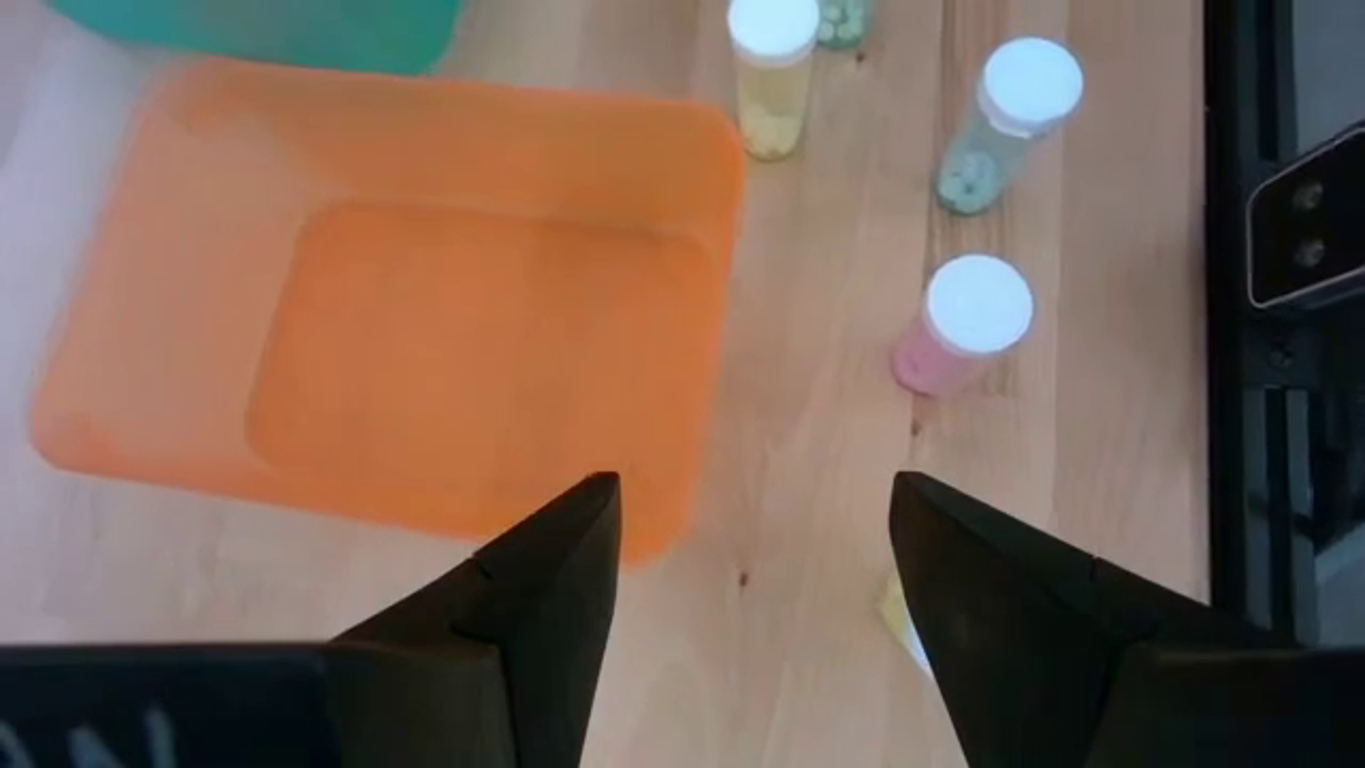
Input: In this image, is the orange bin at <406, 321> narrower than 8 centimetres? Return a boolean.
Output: false
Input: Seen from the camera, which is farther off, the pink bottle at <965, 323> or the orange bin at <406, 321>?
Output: the orange bin
